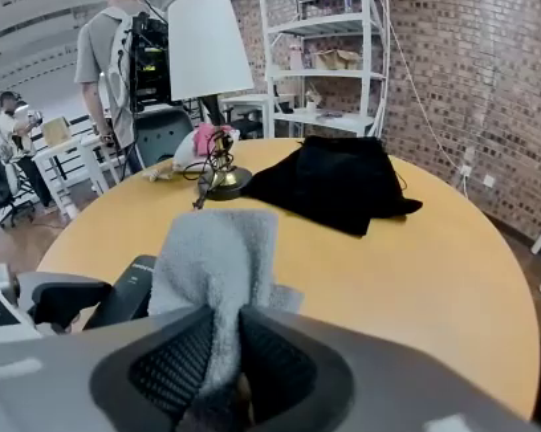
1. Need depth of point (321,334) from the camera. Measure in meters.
I'd estimate 0.076 meters.
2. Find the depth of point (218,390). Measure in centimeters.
Estimated at 9.3 centimeters.
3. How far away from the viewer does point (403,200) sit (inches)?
The camera is 13.8 inches from point (403,200).
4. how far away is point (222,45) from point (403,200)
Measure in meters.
~0.413 meters
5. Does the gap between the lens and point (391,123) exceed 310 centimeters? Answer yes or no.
no
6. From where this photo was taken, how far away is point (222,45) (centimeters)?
25.4 centimeters from the camera.
